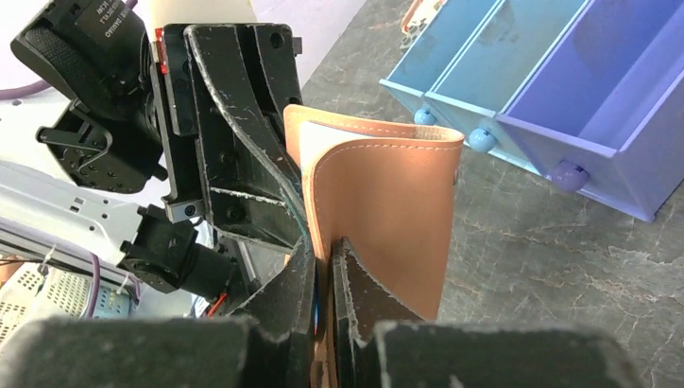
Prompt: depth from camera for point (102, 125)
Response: The camera is 26.6 cm from point (102, 125).

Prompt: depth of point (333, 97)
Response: I'd estimate 60.9 cm.

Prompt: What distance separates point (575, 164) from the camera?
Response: About 23.5 cm from the camera.

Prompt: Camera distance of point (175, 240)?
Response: I'd say 48.3 cm.

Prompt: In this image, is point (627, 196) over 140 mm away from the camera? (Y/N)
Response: Y.

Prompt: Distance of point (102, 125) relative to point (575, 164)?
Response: I get 29.5 cm.

